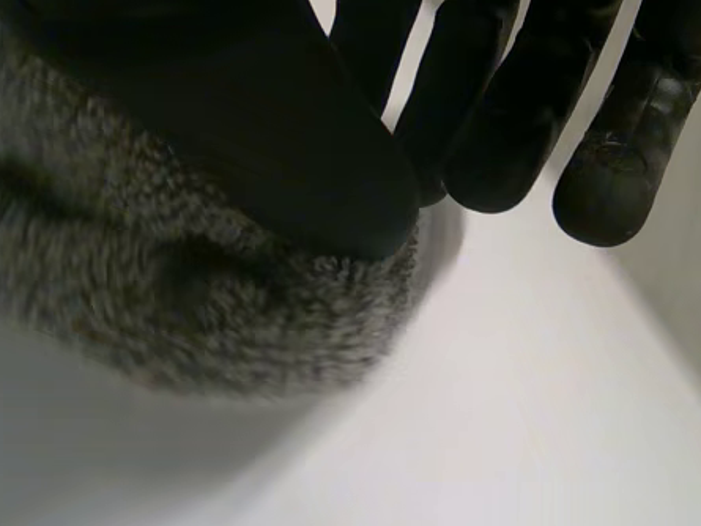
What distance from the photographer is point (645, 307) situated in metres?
0.614

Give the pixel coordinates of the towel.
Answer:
(140, 273)

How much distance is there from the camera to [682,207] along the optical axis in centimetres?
61.0

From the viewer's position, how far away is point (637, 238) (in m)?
0.640

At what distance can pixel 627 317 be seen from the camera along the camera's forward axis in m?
0.573

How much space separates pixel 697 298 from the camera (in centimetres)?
62.5
